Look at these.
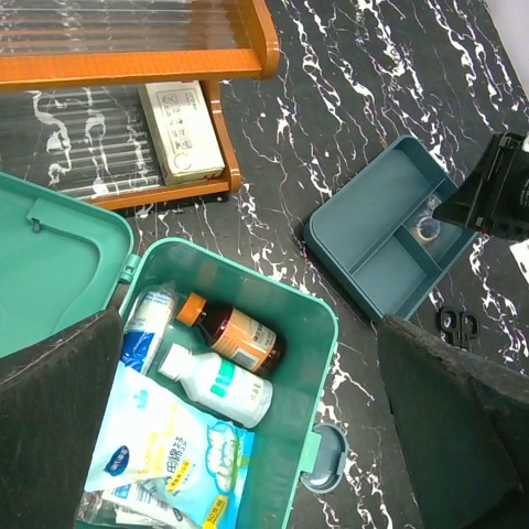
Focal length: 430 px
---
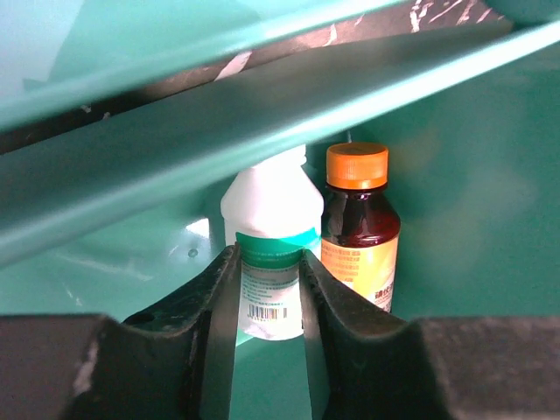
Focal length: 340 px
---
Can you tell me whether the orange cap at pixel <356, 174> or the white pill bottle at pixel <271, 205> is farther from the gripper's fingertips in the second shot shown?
orange cap
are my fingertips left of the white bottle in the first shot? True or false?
False.
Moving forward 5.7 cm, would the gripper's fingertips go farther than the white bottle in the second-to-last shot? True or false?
False.
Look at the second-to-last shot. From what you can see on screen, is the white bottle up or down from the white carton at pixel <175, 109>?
down
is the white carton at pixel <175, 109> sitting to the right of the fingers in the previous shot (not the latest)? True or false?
False.
